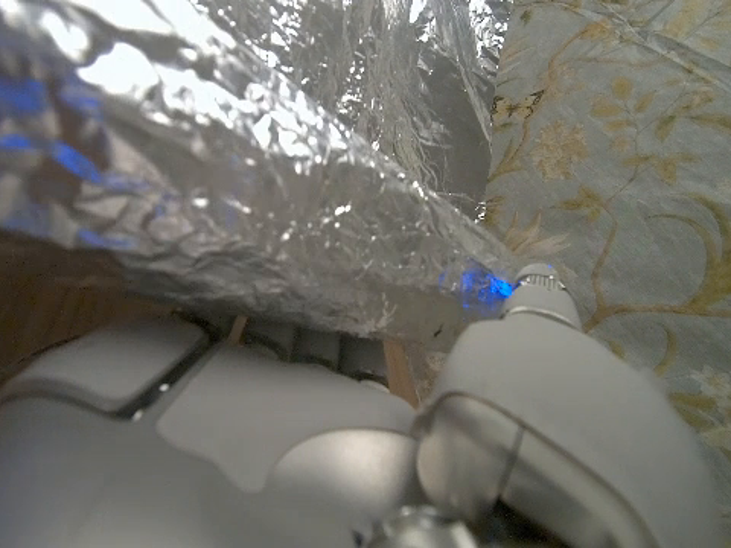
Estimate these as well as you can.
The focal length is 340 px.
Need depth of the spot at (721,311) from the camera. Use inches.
Close to 14.5 inches.
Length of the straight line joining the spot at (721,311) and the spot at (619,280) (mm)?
~85 millimeters
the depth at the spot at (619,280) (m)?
Estimated at 0.422 meters.
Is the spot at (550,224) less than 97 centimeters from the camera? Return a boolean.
true
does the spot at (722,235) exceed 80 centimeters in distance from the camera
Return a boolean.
false
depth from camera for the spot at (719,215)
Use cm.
Approximately 39.4 centimeters.
